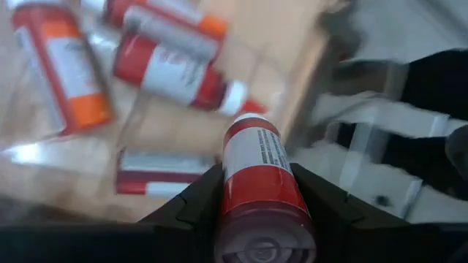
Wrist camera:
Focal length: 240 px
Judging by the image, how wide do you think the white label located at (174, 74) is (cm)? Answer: 3.8 cm wide.
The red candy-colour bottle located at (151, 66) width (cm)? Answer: 3.4 cm, roughly.
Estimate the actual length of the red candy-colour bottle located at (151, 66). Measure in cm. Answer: Roughly 12.2 cm at its longest.
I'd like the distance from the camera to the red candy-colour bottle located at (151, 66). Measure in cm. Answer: 16.5 cm.
